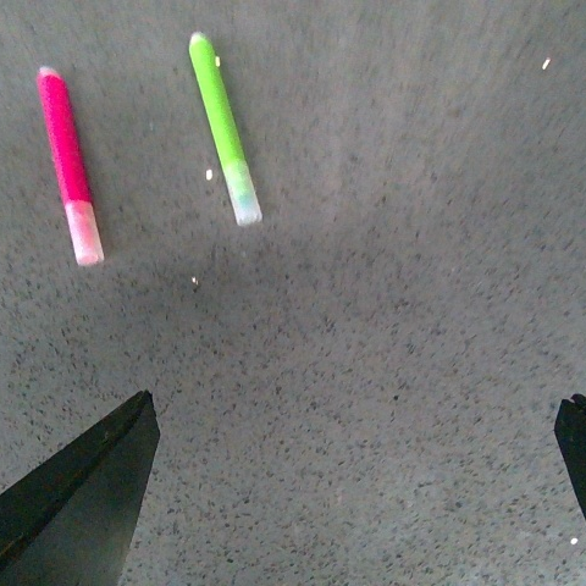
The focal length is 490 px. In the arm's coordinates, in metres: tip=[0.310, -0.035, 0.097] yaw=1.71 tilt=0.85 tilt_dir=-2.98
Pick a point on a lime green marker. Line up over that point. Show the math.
Lime green marker: pixel (202, 49)
Spot straight below the gripper: (331, 440)
Error right in the image ≈ -0.083 m
Error up in the image ≈ 0.242 m
Image right, in the arm's axes = (cos(yaw), sin(yaw)) = (cos(1.71), sin(1.71)) = (-0.139, 0.990)
Image up, in the arm's axes = (-sin(yaw), cos(yaw)) = (-0.990, -0.139)
Move = error right × image right + error up × image up = -0.083 × (-0.139, 0.990) + 0.242 × (-0.990, -0.139) = (-0.228, -0.116) m
Goal = tip + move = (0.310, -0.035) + (-0.228, -0.116) = (0.082, -0.151) m
Distance to move = √((-0.228)² + (-0.116)²) = 0.256 m
Lined up before the move (within 0.02 m)? 0.256 ≥ 0.02, so no
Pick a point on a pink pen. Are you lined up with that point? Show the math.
Pink pen: pixel (66, 149)
Spot straight below the gripper: (331, 440)
Error right in the image ≈ -0.162 m
Error up in the image ≈ 0.168 m
Image right, in the arm's axes = (cos(yaw), sin(yaw)) = (cos(1.71), sin(1.71)) = (-0.139, 0.990)
Image up, in the arm's axes = (-sin(yaw), cos(yaw)) = (-0.990, -0.139)
Move = error right × image right + error up × image up = -0.162 × (-0.139, 0.990) + 0.168 × (-0.990, -0.139) = (-0.144, -0.184) m
Goal = tip + move = (0.310, -0.035) + (-0.144, -0.184) = (0.166, -0.219) m
Distance to move = √((-0.144)² + (-0.184)²) = 0.234 m
Lined up (within 0.02 m)? 0.234 ≥ 0.02, so no
